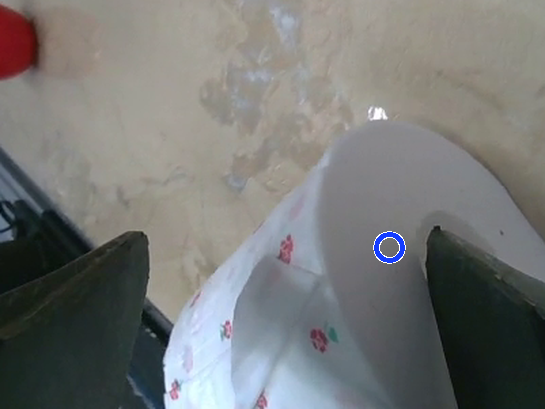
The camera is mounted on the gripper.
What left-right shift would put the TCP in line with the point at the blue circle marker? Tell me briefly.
Just about 2.9 cm right.

